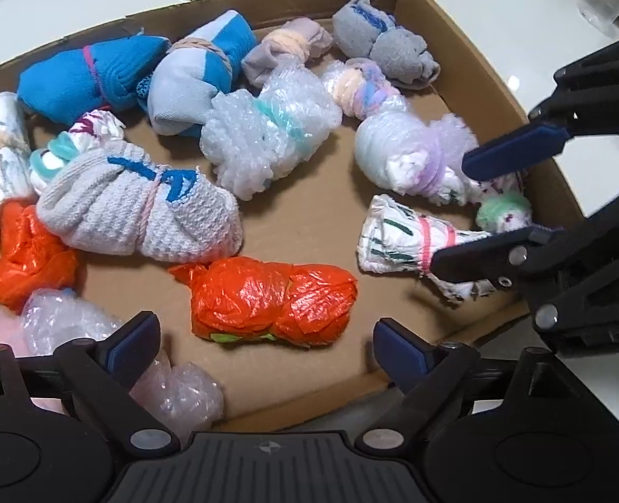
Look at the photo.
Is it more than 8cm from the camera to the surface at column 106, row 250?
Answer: yes
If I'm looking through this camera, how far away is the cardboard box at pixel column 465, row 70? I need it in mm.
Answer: Around 209mm.
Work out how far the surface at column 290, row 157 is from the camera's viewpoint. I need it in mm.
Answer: 180mm from the camera.
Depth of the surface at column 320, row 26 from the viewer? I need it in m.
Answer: 0.217m or so.
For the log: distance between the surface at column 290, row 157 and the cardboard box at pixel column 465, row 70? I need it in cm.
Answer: ~12.4cm
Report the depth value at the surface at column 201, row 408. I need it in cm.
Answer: Looks like 13.5cm.
